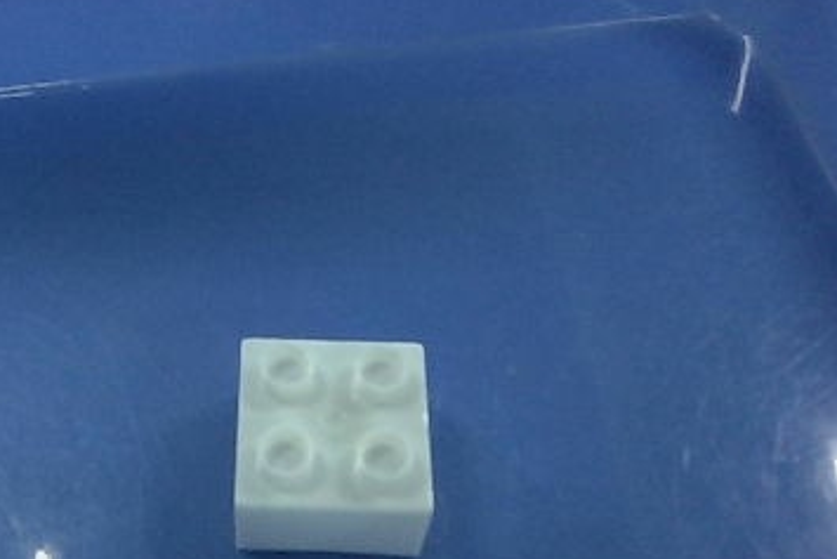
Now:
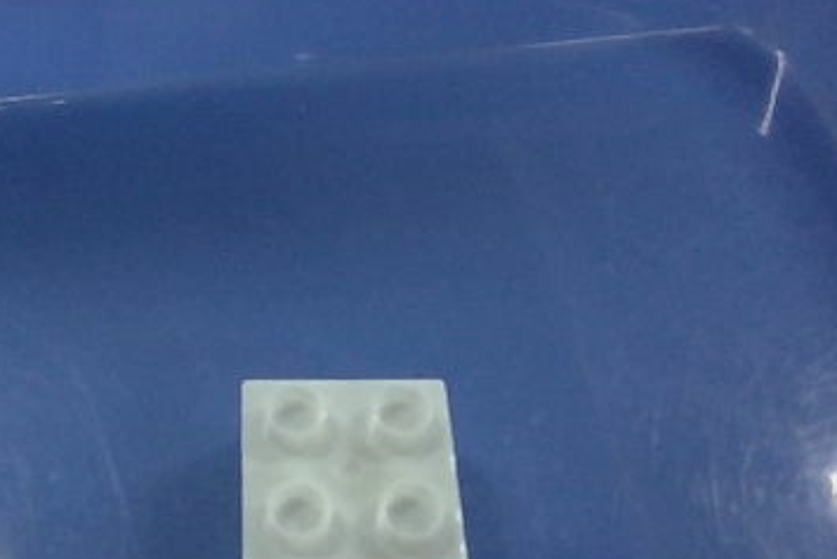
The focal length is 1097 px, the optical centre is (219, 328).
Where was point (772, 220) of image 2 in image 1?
[734, 193]
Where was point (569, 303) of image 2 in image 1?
[544, 268]
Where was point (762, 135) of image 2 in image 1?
[733, 113]
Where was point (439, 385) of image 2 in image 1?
[418, 347]
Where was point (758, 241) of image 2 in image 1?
[720, 212]
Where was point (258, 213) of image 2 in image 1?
[263, 188]
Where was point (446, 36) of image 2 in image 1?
[438, 25]
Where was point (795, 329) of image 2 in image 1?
[751, 291]
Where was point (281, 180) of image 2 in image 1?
[284, 158]
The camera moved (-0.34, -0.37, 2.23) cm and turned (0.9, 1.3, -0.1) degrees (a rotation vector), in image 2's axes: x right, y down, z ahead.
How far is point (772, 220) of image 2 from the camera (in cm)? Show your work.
In image 1: (734, 193)
Lens distortion: small
With the camera's turn undone = (734, 193) rotated by (-0.9, -1.3, 0.1) degrees = (703, 213)
Disparity in x = 703 − 772 = -69 px
Pixels from centre = 703 − 219 = 484 px
Depth = (focal length × move right − pixels from centre × move ahead) / disparity = (1097 × (-0.34) − 484 × 2.23) / (-69) = (-372.98 − 1079.32) / (-69) = -1452.3 / (-69) = 21.0 cm
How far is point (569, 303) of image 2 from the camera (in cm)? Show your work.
In image 1: (544, 268)
Lens distortion: small
With the camera's turn undone = (544, 268) rotated by (-0.9, -1.3, 0.1) degrees = (517, 286)
Disparity in x = 517 − 569 = -52 px
Pixels from centre = 517 − 219 = 298 px
Depth = (focal length × move right − pixels from centre × move ahead) / disparity = (1097 × (-0.34) − 298 × 2.23) / (-52) = (-372.98 − 664.54) / (-52) = -1037.52 / (-52) = 20.0 cm
